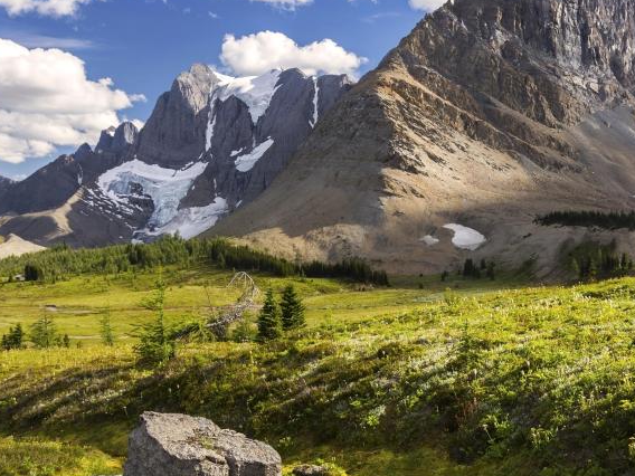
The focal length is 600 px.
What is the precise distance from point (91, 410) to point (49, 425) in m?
2.31

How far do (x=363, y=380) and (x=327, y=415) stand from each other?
2263mm

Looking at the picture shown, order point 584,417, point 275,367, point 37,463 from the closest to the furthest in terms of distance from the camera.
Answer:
point 584,417 → point 37,463 → point 275,367

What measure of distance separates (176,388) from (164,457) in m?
14.9

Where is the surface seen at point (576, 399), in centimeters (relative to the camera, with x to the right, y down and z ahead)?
(770, 484, 1678)

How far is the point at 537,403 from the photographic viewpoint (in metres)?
18.1

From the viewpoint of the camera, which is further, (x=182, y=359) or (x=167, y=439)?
(x=182, y=359)

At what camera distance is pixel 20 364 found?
4929 cm

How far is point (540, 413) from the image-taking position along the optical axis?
686 inches

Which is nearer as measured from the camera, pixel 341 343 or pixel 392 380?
pixel 392 380

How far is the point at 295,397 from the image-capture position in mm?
27084

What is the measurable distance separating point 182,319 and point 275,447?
51360 millimetres

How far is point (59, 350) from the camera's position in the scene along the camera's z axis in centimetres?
5882

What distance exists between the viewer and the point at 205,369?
32874mm

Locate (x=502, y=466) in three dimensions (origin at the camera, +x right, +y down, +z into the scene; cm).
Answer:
(535, 664, 1638)

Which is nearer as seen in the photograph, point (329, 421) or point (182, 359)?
point (329, 421)

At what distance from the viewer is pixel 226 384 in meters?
30.4

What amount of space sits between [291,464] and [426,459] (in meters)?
5.65

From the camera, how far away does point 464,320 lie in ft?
104

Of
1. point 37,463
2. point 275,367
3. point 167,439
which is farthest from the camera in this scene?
point 275,367

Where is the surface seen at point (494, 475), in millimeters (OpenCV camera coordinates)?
(5040, 6788, 16140)

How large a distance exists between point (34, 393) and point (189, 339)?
21842mm

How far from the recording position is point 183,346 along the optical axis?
47015 mm
